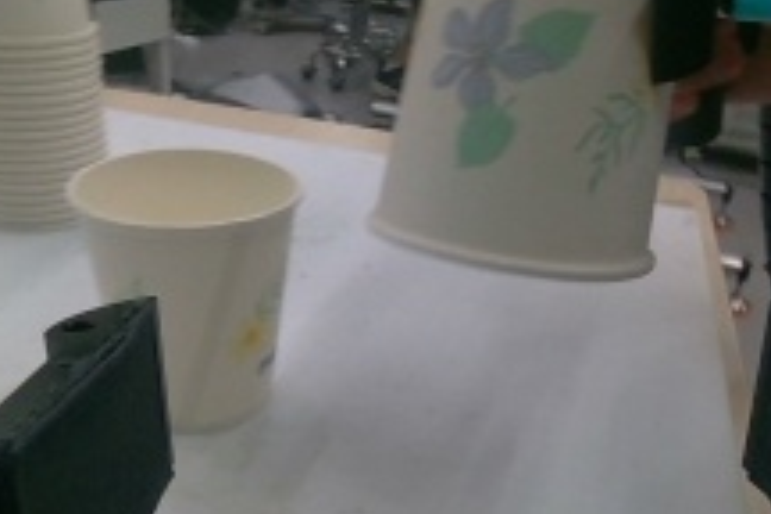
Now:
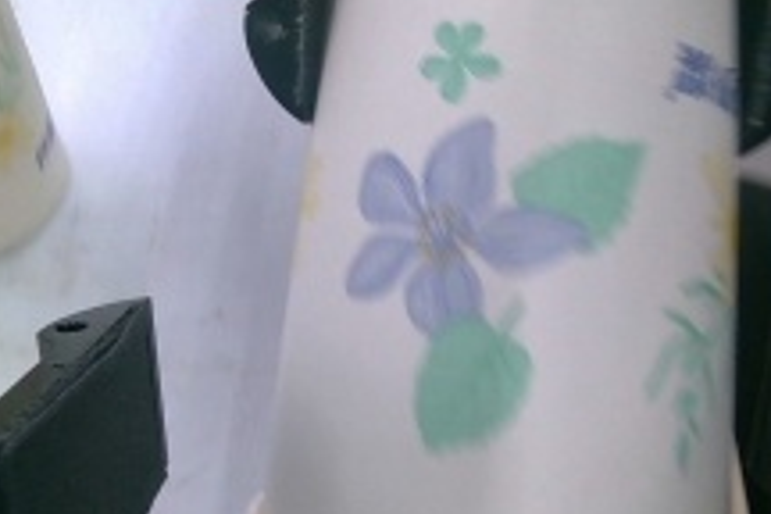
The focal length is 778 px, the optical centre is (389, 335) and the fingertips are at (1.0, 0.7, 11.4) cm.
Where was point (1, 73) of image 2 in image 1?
[269, 294]
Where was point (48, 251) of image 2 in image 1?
[237, 439]
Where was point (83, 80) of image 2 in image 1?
[300, 349]
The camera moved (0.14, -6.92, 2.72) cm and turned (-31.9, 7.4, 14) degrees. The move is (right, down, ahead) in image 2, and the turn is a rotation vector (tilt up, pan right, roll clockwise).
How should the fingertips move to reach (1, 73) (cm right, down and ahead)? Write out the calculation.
Match in image 1: (269, 294)
Lens distortion: small
Corrected for the turn = (269, 294) rotated by (31.9, -7.4, -14) degrees = (55, -157)
Disparity in y = -157 - 73 = -230 px
Pixels from centre = -157 - 335 = -492 px
Depth = (focal length · move down - pixels from centre · move ahead) / disparity = (778 · (-6.92) - (-492) · 2.72) / (-230) = (-5383.76 - (-1338.24)) / (-230) = -4045.52 / (-230) = 17.6 cm
Right of the camera = (x - centre x) · depth / focal length = (1 - 389) · 17.6 / 778 = -8.8 cm
Down from the camera = (y - centre y) · depth / focal length = (73 - 335) · 17.6 / 778 = -5.9 cm
Offset = (right, down, depth) - fingertips = (-8.8, -5.9, 17.6) - (1.0, 0.7, 11.4) = (-9.8, -6.6, 6.2) cm
Between the fingers? no
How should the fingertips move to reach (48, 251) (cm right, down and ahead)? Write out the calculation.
Match in image 1: (237, 439)
Lens distortion: small
Corrected for the turn = (237, 439) rotated by (31.9, -7.4, -14) degrees = (88, 38)
Disparity in y = 38 - 251 = -213 px
Pixels from centre = 38 - 335 = -297 px
Depth = (focal length · move down - pixels from centre · move ahead) / disparity = (778 · (-6.92) - (-297) · 2.72) / (-213) = (-5383.76 - (-807.84)) / (-213) = -4575.92 / (-213) = 21.5 cm
Right of the camera = (x - centre x) · depth / focal length = (48 - 389) · 21.5 / 778 = -9.4 cm
Down from the camera = (y - centre y) · depth / focal length = (251 - 335) · 21.5 / 778 = -2.3 cm
Offset = (right, down, depth) - fingertips = (-9.4, -2.3, 21.5) - (1.0, 0.7, 11.4) = (-10.4, -3.0, 10.1) cm
Between the fingers? no
